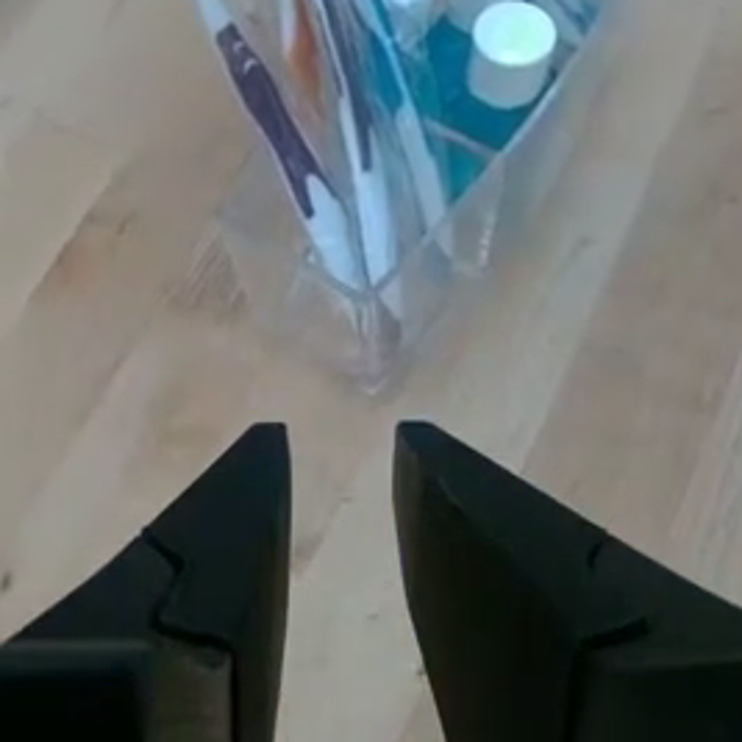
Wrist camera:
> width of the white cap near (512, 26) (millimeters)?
19 millimeters.
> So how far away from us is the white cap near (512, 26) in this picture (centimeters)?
24.6 centimeters.
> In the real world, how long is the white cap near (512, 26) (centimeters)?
2.8 centimeters.
